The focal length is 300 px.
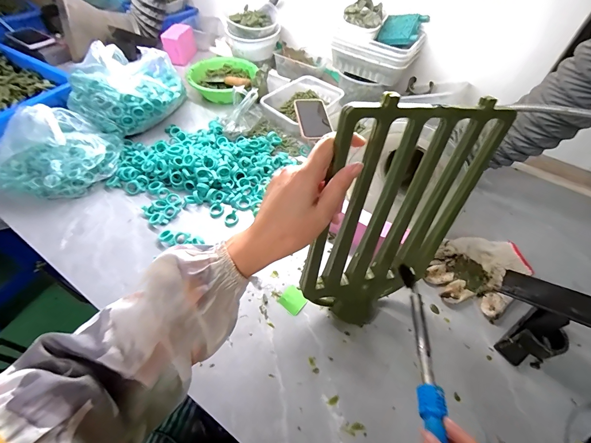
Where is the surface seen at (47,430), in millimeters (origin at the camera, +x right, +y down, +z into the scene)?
(-184, 155, 222)

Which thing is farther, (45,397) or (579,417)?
(579,417)

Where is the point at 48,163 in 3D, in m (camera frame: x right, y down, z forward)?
(-0.503, -0.119, 0.612)

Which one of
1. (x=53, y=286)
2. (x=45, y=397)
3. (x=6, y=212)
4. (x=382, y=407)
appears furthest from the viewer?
(x=53, y=286)

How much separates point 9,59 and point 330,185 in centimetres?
113.9

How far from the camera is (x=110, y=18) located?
3.056 ft

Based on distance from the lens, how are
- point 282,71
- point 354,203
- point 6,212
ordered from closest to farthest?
point 354,203, point 6,212, point 282,71

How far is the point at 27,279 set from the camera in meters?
1.224

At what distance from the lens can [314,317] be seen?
0.493 meters

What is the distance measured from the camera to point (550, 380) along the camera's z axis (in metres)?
0.450

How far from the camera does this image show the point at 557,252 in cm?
59.6

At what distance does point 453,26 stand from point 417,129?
67.6 cm

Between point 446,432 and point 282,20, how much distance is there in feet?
3.491

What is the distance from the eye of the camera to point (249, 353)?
453mm

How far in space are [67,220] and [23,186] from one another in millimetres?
119

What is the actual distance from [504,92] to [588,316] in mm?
632

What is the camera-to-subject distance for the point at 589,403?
0.435m

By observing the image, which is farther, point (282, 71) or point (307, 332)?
point (282, 71)

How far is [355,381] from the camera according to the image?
0.437 metres

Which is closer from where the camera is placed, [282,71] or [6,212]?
[6,212]

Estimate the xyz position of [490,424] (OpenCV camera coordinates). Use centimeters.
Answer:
(26.5, 27.6, 40.8)

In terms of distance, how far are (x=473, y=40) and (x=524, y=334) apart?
0.717m

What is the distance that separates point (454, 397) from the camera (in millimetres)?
422
